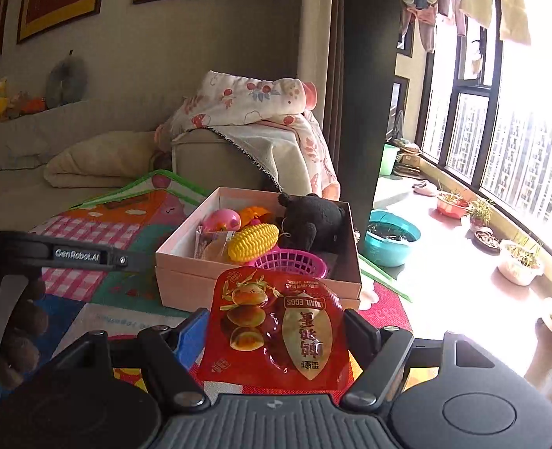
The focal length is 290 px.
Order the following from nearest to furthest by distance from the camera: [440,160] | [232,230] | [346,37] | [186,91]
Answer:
[232,230]
[346,37]
[186,91]
[440,160]

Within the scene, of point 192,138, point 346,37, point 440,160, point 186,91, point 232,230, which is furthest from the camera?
point 440,160

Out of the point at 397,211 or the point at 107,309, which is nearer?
the point at 107,309

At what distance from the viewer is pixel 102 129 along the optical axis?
3.500 feet

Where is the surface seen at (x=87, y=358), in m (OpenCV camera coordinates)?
(-0.060, 0.041, 0.070)

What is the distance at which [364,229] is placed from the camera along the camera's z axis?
1231 millimetres

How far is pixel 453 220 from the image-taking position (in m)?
2.007

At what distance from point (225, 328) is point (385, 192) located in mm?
2539

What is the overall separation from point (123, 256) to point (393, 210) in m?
2.145

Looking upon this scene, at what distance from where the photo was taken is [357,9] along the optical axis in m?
0.782

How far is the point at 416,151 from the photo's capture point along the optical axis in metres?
3.056

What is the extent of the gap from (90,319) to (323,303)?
0.265 metres

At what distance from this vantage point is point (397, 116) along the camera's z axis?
3289mm

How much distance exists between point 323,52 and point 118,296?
83.3 cm

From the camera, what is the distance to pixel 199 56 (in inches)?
46.29

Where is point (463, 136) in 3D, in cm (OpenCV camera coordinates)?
(193.2, -94.1, 246.3)

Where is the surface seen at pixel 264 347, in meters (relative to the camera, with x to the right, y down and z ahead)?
(-0.005, 0.049, 0.110)

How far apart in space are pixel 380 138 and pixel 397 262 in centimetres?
62.5

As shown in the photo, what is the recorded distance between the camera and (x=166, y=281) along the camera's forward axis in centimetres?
27.1

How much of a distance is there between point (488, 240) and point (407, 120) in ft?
7.269

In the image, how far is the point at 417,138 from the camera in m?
3.340

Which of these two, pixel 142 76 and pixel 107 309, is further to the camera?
pixel 142 76

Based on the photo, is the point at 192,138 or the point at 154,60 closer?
the point at 192,138
